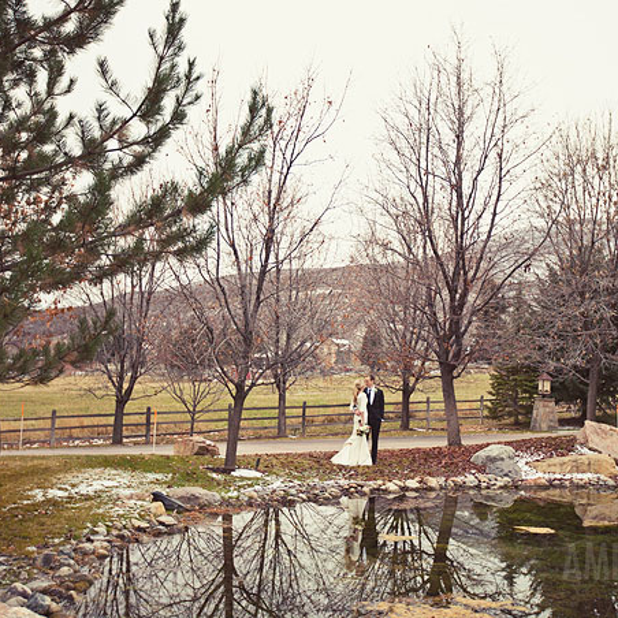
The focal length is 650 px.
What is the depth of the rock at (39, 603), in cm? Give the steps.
Opposite edges: (27, 599), (52, 612)
Real size: about 26.2 cm
Size in pixels = sqrt((52 - 27)^2 + (612 - 599)^2) = 28 px
Distance from the camera = focal length * real size / size in pixels = 650 * 26.2 / 28 = 608.2 cm
